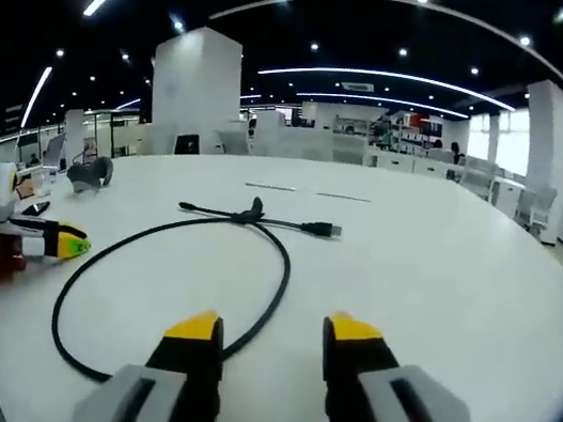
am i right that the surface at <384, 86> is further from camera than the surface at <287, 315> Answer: yes
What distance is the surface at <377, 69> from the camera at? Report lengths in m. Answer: around 3.85 meters
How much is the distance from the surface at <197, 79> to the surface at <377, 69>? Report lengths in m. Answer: around 3.74 meters
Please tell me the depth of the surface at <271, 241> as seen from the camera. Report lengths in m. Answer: around 0.26 meters
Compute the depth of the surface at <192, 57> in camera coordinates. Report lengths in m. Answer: around 2.29 meters
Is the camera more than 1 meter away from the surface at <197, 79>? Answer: yes
